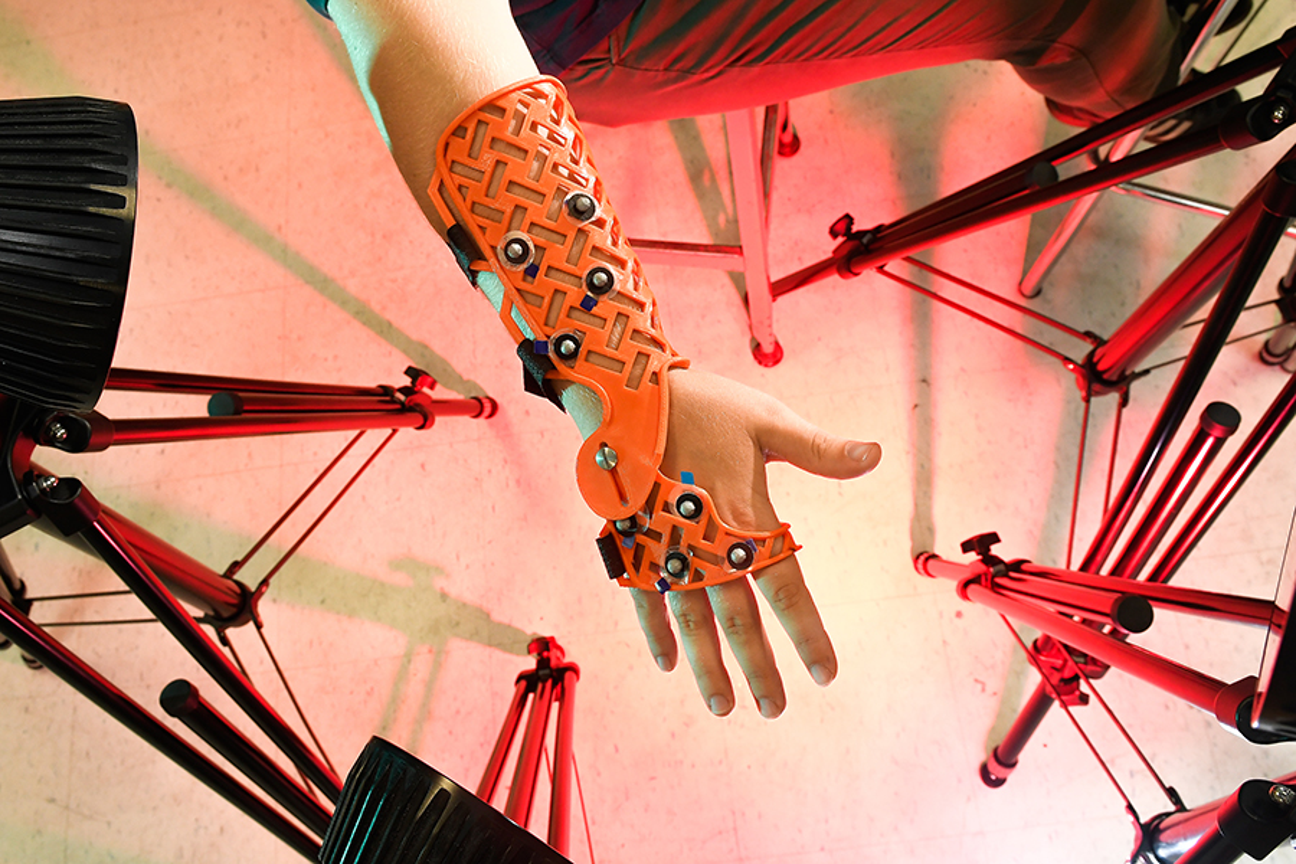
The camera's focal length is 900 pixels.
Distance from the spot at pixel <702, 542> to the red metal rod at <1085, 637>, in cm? ~42.7 cm
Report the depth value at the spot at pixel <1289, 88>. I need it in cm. ~76.6 cm
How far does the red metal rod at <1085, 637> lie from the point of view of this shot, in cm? ~87.0 cm
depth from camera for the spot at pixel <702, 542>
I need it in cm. ~71.2 cm
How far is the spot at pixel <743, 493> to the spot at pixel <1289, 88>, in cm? ~58.3 cm
